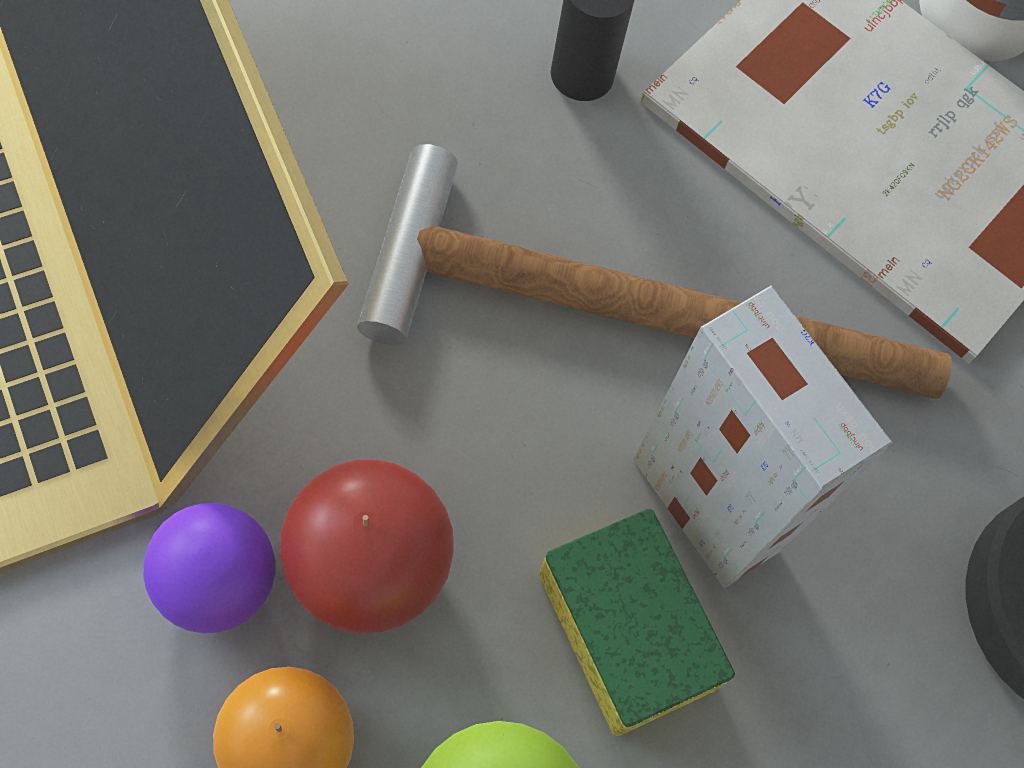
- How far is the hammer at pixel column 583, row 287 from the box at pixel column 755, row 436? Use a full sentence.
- distance from the hammer at pixel column 583, row 287 to the box at pixel column 755, row 436 is roughly 18.5 centimeters
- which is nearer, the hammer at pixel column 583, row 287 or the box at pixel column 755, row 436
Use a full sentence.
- Of the hammer at pixel column 583, row 287 and the box at pixel column 755, row 436, the camera is closer to the box.
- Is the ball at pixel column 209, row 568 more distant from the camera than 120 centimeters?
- no
